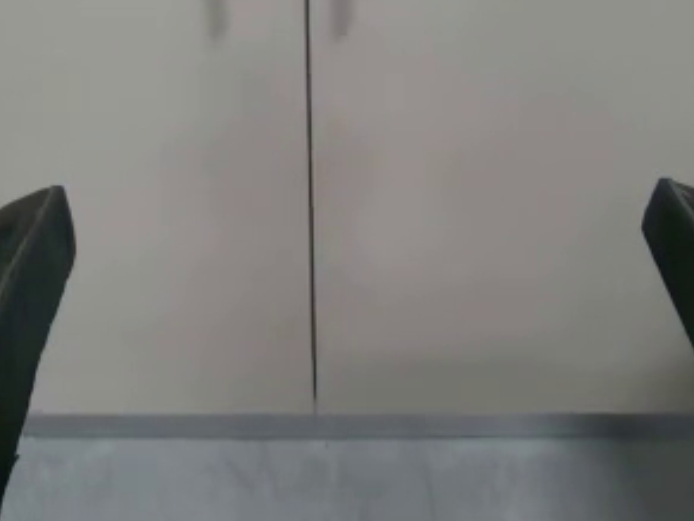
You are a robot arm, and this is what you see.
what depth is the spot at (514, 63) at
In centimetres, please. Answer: Close to 53.4 centimetres.
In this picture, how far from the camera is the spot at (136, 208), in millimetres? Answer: The depth is 606 millimetres.
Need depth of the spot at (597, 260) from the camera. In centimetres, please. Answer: It's about 65.6 centimetres away.
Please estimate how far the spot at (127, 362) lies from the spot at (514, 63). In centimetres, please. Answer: Close to 43.6 centimetres.
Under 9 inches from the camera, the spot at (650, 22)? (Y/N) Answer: N.
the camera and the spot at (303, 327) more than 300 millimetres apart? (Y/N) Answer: Y.
